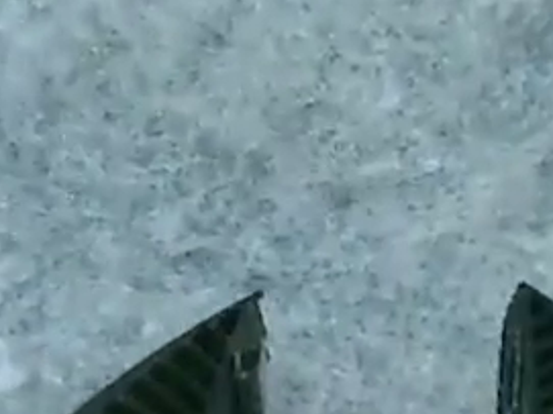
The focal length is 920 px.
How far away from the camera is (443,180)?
0.418 feet

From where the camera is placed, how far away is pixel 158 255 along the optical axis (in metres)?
0.137

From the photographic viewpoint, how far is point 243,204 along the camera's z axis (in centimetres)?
13.3

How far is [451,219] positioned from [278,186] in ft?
0.082

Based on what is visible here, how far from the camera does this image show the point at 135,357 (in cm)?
14.1

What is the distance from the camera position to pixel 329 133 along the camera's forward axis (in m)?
0.129

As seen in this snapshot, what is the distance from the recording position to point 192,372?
115 millimetres

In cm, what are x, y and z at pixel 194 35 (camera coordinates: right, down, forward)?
(-1.2, -2.4, 13.0)

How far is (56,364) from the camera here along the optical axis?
0.470ft

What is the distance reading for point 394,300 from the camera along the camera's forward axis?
0.132 meters

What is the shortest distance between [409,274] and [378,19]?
0.036 meters

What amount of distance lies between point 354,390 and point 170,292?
0.101 ft

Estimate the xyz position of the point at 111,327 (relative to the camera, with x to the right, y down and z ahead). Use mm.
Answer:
(-25, 18, 140)

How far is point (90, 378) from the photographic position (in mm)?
143

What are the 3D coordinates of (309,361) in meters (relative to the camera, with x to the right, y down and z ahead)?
(0.005, 0.023, 0.136)
